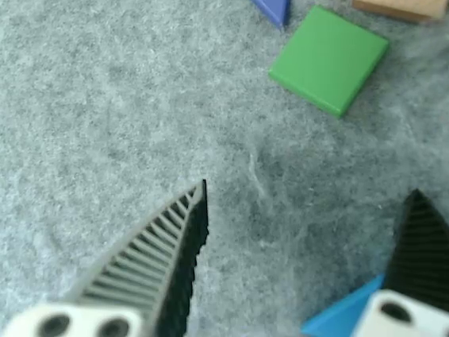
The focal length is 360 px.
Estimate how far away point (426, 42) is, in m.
0.14
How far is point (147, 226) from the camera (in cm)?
10.3
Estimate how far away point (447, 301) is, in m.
0.07
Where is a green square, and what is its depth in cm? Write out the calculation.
Pixel: (324, 64)
Edge pixels: (303, 96), (352, 24)
Span in pixels = √((352 − 303)² + (96 − 24)²) = 87 px
True span ≈ 3.5 cm
Distance from the camera = focal length × true span / span in pixels = 360 × 3.5 / 87 = 14.5 cm
